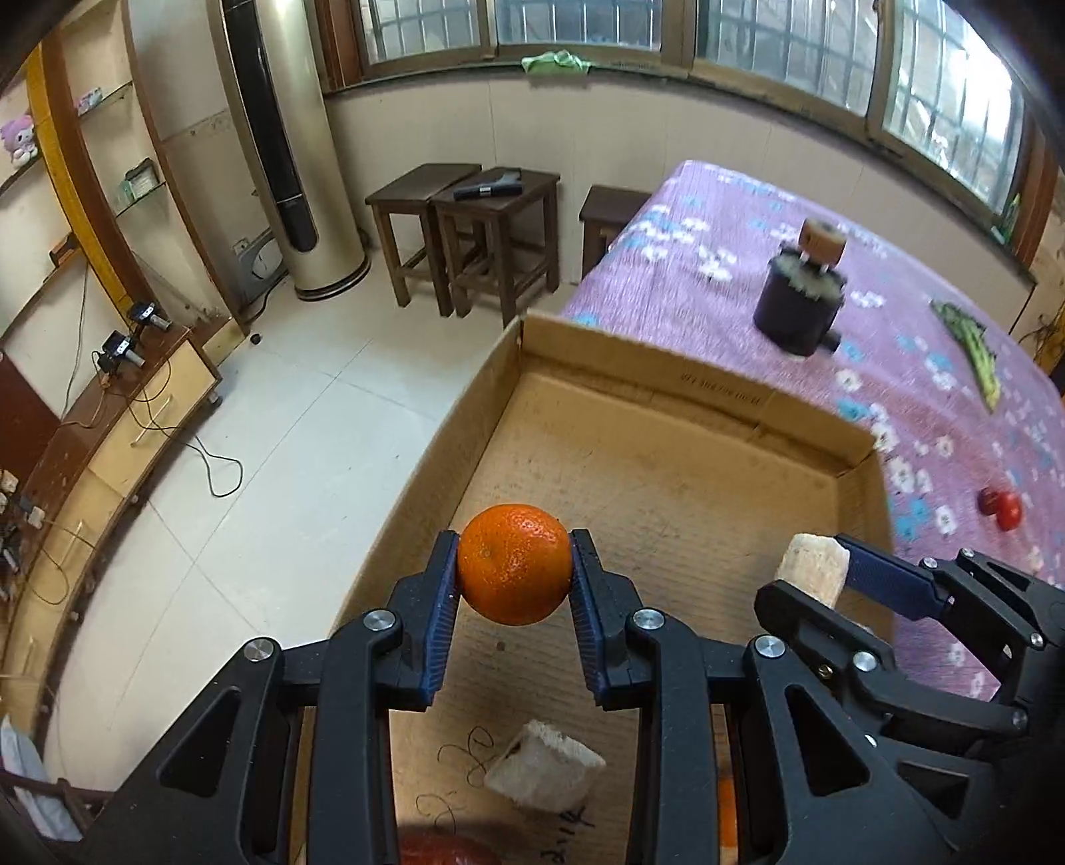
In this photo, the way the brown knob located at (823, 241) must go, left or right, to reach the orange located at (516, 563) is left.
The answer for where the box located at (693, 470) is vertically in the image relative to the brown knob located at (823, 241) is down.
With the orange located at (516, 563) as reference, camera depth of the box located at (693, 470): farther.
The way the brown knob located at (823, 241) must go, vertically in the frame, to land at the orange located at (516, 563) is down.
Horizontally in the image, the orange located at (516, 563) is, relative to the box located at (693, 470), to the left.
